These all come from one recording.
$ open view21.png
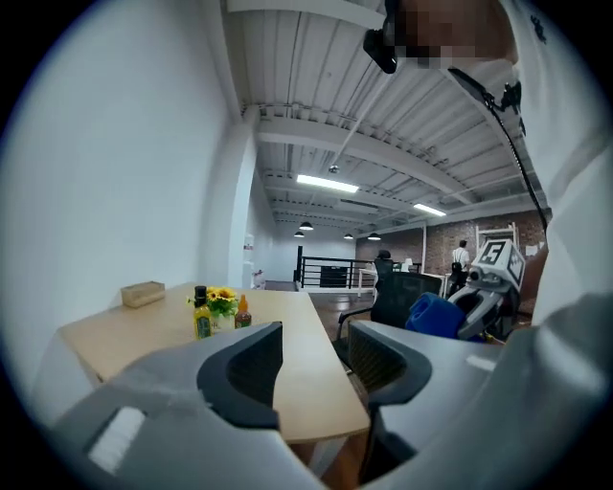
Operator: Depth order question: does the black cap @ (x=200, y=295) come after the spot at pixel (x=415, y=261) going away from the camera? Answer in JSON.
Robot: {"answer": false}
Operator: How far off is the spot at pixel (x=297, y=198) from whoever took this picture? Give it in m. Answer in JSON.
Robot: {"answer_m": 4.58}
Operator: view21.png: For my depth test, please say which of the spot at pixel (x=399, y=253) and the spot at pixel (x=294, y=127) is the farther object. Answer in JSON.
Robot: {"answer": "spot at pixel (x=399, y=253)"}
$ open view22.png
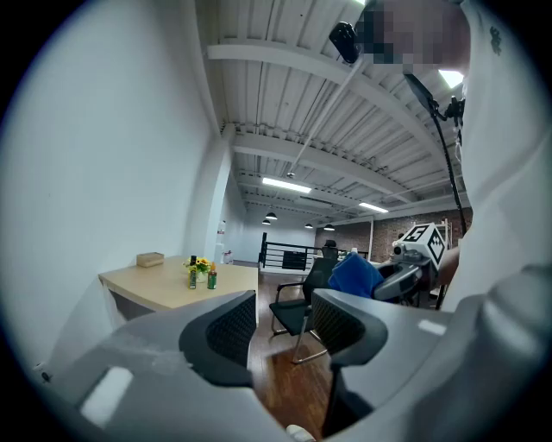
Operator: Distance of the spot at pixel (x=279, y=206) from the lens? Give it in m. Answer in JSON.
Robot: {"answer_m": 5.05}
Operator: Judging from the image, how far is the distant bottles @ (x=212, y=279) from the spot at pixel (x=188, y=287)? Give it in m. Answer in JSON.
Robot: {"answer_m": 0.16}
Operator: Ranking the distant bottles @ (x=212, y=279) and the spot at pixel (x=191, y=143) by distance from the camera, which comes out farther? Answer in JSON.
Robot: {"answer": "spot at pixel (x=191, y=143)"}
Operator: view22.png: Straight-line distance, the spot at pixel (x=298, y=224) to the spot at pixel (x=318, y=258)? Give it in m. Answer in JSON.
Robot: {"answer_m": 3.90}
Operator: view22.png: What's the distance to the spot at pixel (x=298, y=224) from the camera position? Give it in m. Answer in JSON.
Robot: {"answer_m": 5.32}
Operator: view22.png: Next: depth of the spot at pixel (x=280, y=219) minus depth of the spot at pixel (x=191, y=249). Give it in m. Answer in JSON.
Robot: {"answer_m": 3.71}
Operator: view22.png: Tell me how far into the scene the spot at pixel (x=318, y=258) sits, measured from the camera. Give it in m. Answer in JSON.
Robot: {"answer_m": 1.46}
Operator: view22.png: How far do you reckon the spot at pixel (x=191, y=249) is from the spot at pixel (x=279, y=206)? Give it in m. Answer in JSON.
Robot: {"answer_m": 3.80}
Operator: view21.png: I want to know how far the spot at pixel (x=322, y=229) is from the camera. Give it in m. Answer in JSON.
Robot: {"answer_m": 4.96}
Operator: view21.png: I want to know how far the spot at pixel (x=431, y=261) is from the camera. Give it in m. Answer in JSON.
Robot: {"answer_m": 3.82}
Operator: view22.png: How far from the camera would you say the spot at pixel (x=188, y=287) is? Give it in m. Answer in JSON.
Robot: {"answer_m": 0.65}
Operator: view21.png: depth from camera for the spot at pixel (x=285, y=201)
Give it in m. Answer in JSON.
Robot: {"answer_m": 4.81}
